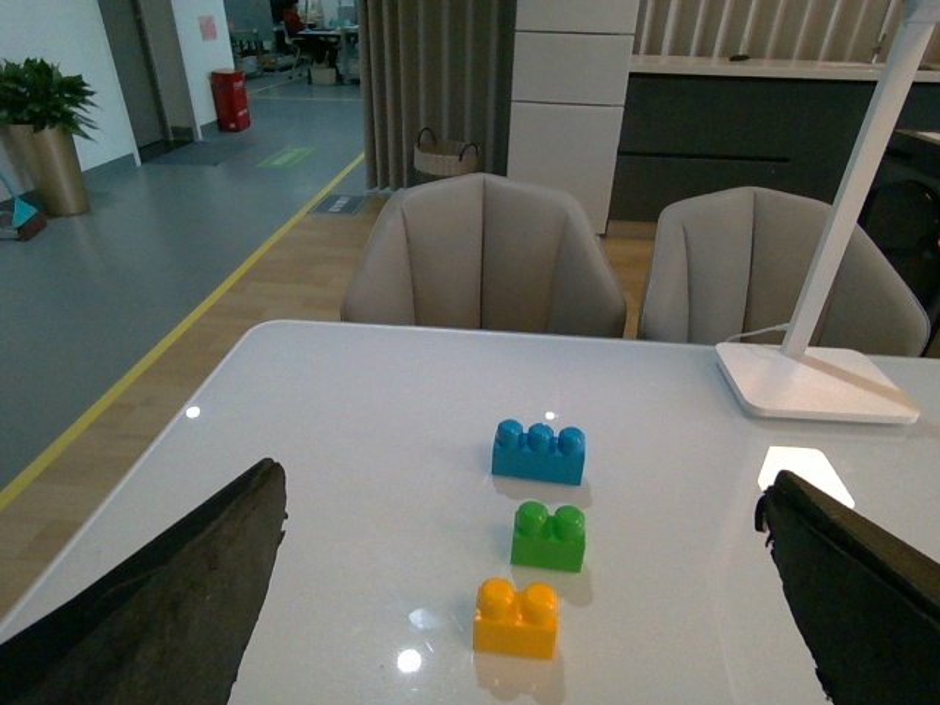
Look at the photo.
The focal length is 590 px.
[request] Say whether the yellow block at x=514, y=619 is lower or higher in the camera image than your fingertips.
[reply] lower
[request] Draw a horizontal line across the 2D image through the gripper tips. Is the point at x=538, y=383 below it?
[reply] no
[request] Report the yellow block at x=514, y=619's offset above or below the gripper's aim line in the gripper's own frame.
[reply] down: 31.0 centimetres
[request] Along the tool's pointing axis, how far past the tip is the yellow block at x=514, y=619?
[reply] 20.0 centimetres
